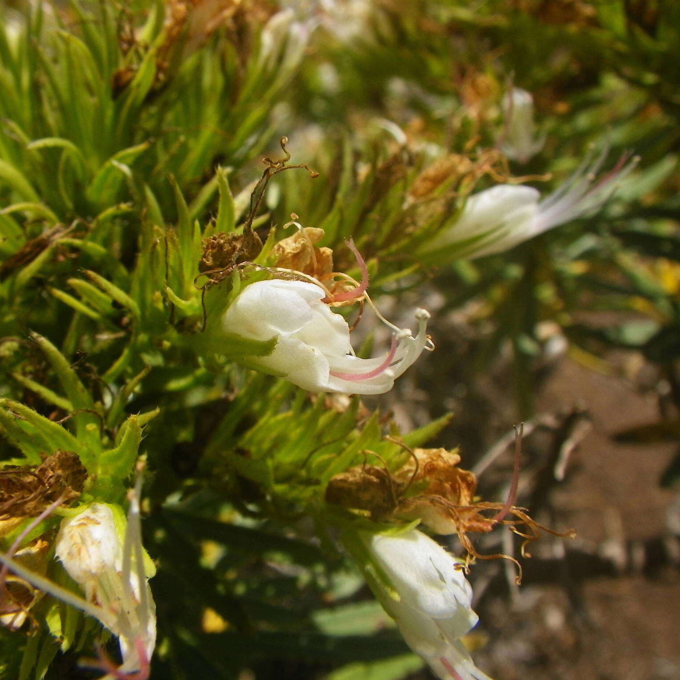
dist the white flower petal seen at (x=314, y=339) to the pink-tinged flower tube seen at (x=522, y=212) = 3.4 centimeters.
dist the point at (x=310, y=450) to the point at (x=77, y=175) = 3.6 centimeters.
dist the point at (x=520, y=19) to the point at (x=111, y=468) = 9.3 centimeters.
